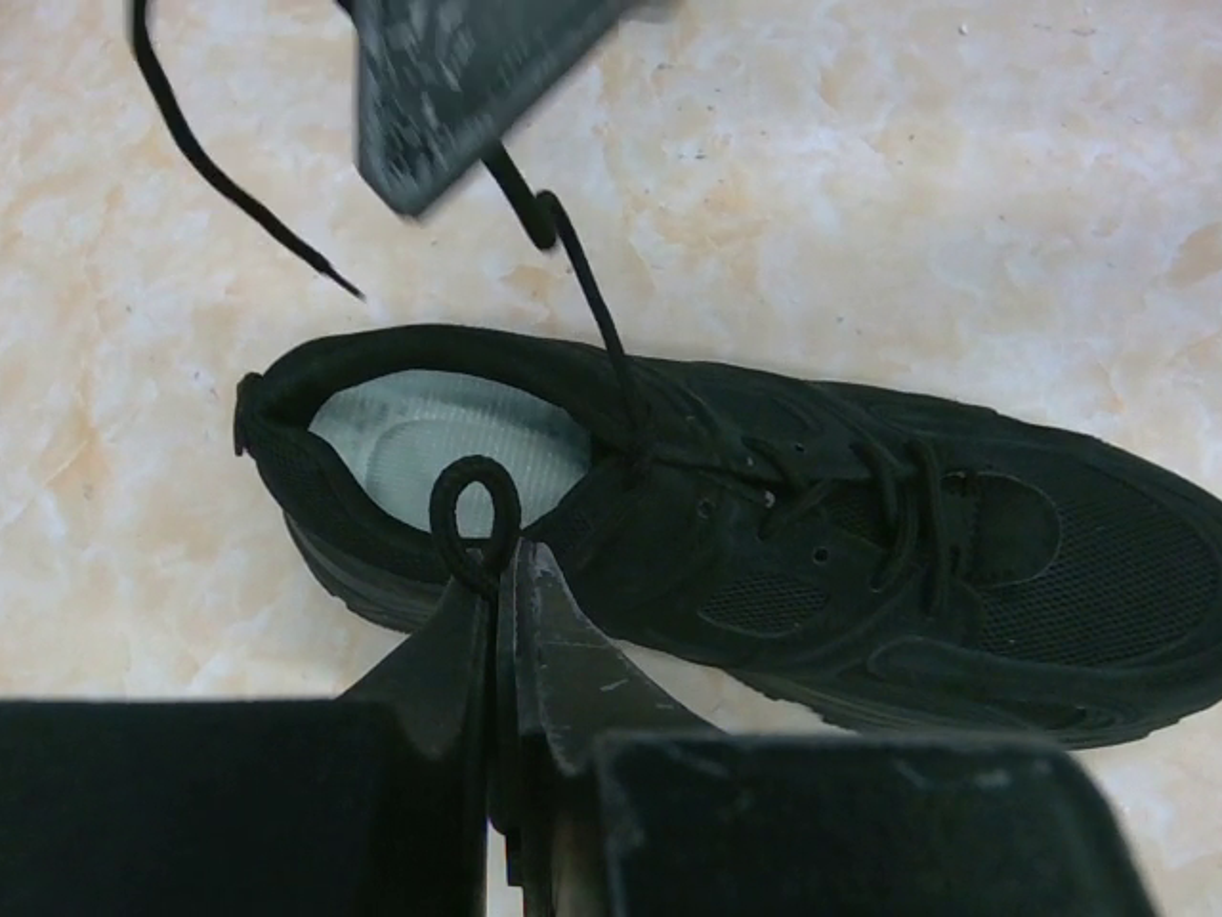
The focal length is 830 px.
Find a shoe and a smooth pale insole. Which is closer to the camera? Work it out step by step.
Shoe: at (938, 568), depth ≈ 19.7 cm
Smooth pale insole: at (421, 419), depth ≈ 24.2 cm
Depths: 19.7 < 24.2
Closer to the camera: shoe
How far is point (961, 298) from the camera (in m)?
0.297
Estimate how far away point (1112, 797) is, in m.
0.238
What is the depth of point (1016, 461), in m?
0.212
